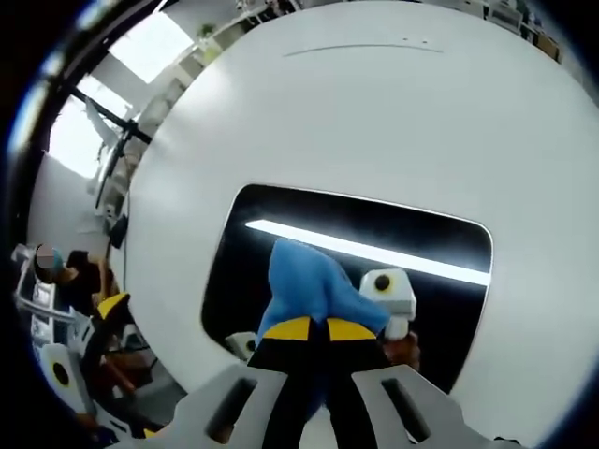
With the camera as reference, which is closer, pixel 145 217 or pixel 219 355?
pixel 219 355

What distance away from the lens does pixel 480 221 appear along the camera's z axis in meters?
0.110

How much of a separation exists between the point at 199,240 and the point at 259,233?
9.1 centimetres

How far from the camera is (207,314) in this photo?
0.550 ft

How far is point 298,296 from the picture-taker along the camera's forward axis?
0.373 ft

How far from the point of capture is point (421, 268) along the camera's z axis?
0.115 meters

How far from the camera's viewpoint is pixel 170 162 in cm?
29.9

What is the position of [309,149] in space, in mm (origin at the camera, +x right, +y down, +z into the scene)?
(-1, -77, 180)

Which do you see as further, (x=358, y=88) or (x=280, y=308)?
(x=358, y=88)

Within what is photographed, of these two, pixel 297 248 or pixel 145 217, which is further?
pixel 145 217

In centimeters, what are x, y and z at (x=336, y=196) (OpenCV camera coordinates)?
(2.0, -2.5, 15.1)

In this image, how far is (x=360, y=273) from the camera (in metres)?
0.129

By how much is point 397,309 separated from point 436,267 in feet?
0.126

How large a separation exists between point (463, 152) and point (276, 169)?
180mm

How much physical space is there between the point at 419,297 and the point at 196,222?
0.795ft

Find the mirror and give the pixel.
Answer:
[281,210]

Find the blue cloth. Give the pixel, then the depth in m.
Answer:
(299, 276), 0.116 m

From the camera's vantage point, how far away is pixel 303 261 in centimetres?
11.9

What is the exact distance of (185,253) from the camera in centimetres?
20.7
